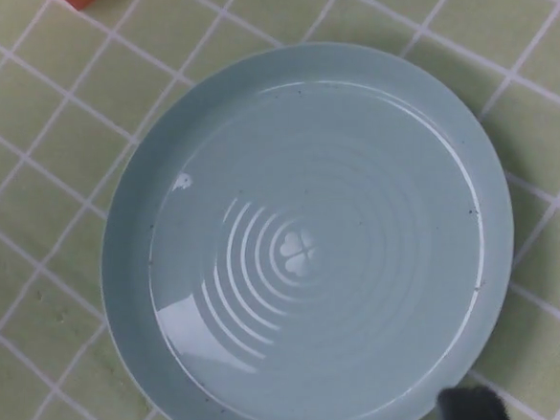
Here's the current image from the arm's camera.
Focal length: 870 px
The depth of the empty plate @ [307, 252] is 39.2 centimeters.
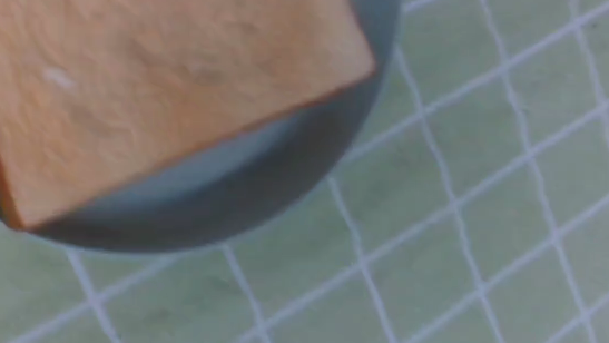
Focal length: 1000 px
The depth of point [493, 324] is 40.6 centimeters.
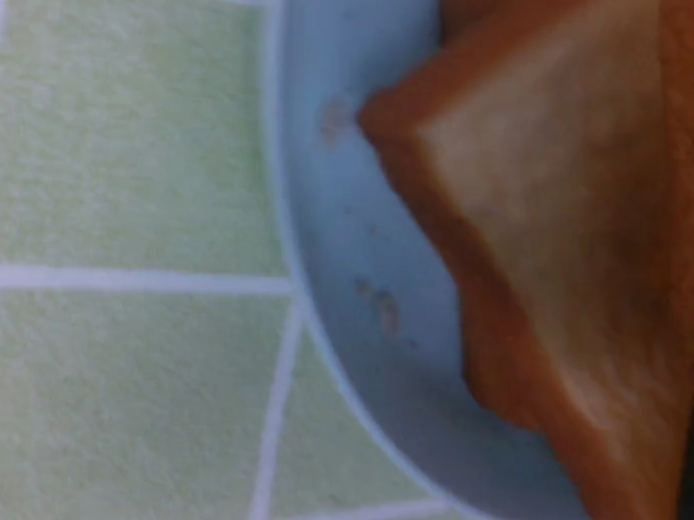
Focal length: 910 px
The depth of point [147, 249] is 12.8 centimeters.
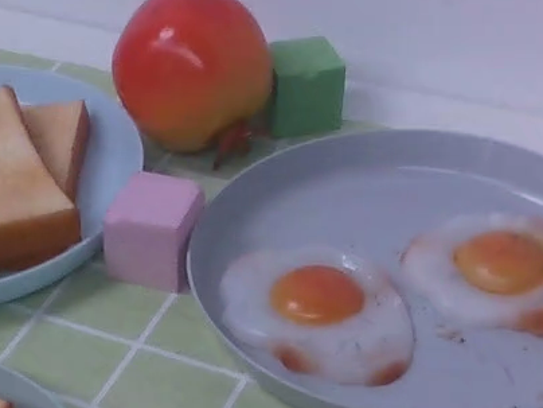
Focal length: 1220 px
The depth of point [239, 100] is 57.2 centimeters.
